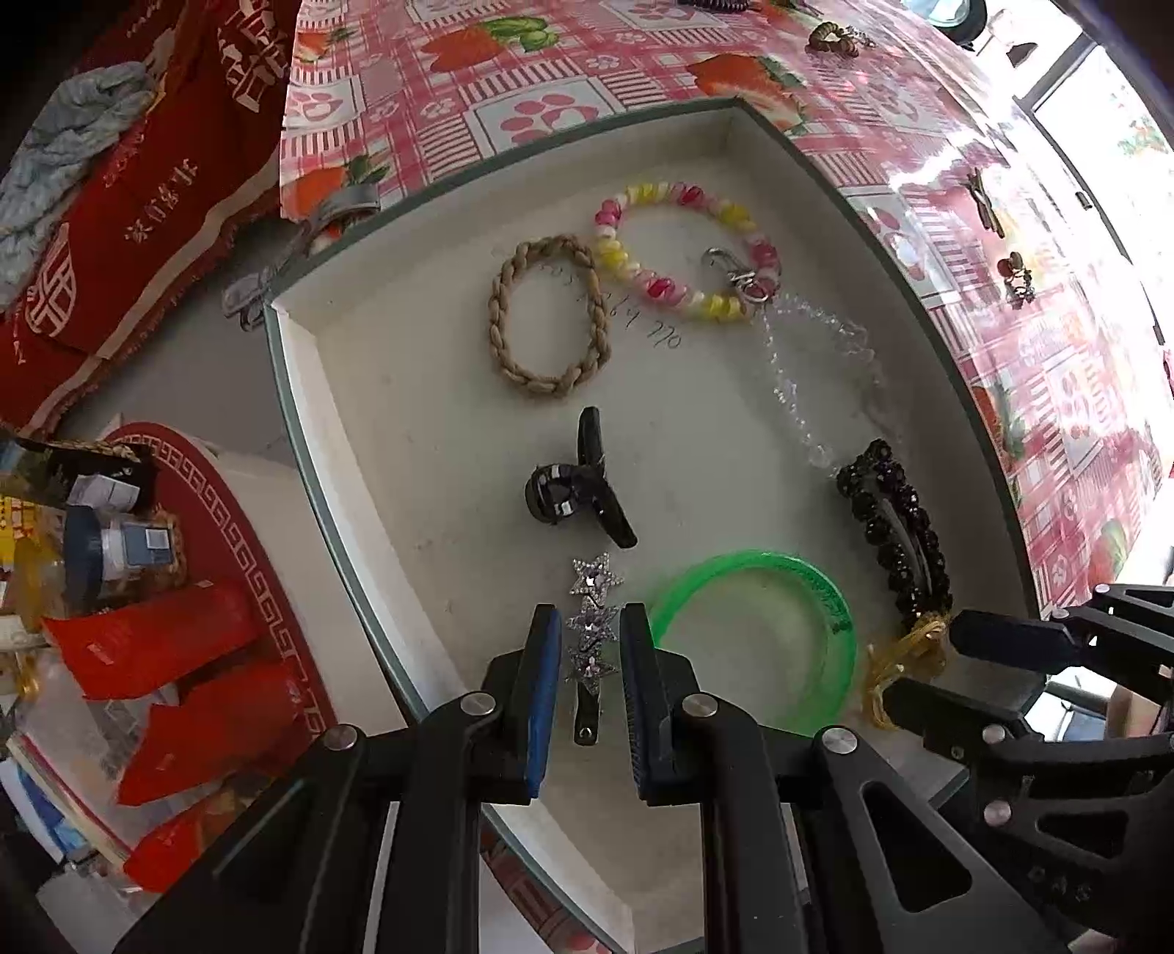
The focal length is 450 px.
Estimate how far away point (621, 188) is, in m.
0.150
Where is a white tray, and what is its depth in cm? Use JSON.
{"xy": [417, 448], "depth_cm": 14.7}
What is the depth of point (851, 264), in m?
0.136
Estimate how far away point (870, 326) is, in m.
0.143
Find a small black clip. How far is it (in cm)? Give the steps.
Position in the image: (560, 492)
Edges: (527, 502), (605, 478)
Size in the image = √((605 − 527)² + (502 − 478)²) = 82 px
Actual size ≈ 2.4 cm
Depth = focal length × actual size / size in the image = 450 × 2.4 / 82 = 13.2 cm
